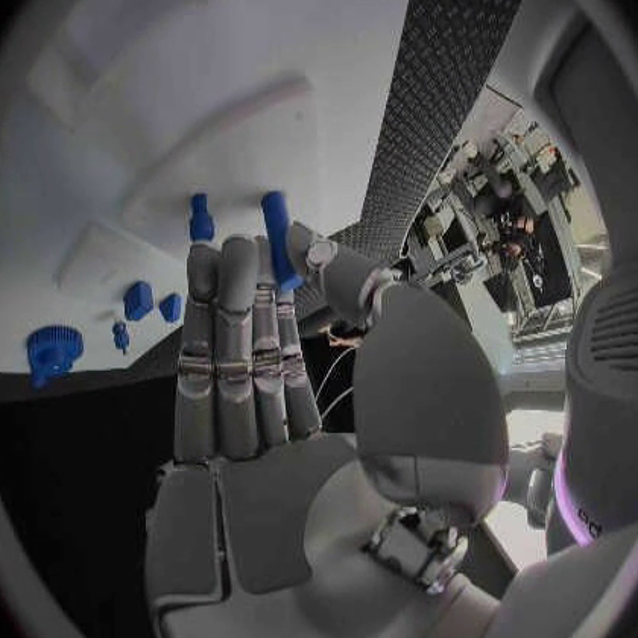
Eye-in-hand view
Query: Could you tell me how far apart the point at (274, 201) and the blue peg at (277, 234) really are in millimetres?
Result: 18 millimeters
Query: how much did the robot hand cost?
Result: Can't tell the hand's price from a photo.
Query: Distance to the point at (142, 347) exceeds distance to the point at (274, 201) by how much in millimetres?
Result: 99 millimeters
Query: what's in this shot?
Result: A grey robotic hand is holding a blue rod-like part near a pale surface with other small blue parts on it, with a cluttered work area off to the right.
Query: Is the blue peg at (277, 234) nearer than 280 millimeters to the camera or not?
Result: Yes
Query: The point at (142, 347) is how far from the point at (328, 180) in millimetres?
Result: 282 millimeters
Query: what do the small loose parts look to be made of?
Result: They look like plastic.
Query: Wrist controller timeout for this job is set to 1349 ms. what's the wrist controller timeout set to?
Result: It's set to 1349 ms.
